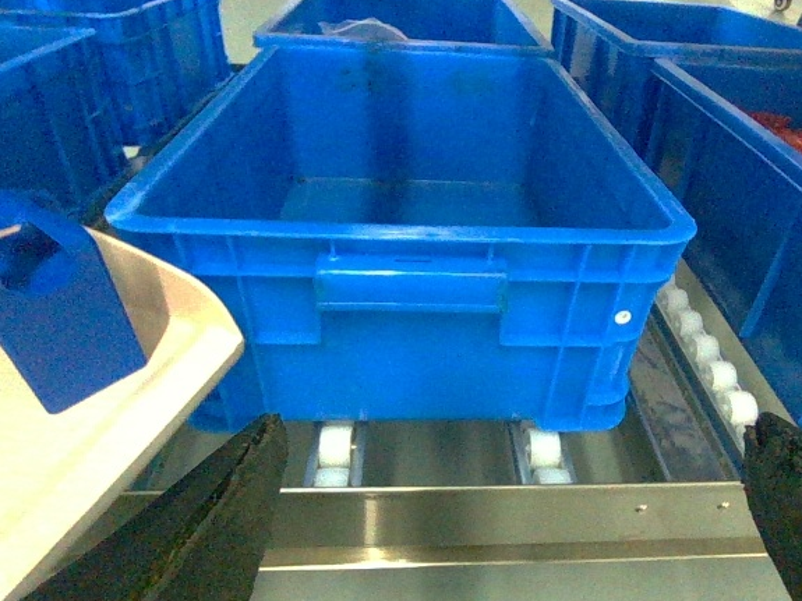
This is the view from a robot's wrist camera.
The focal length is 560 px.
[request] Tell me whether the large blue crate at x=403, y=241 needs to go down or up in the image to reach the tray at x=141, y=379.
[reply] Down
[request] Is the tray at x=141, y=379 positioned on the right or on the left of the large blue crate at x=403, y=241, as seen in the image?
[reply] Left
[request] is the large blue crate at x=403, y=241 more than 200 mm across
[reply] Yes
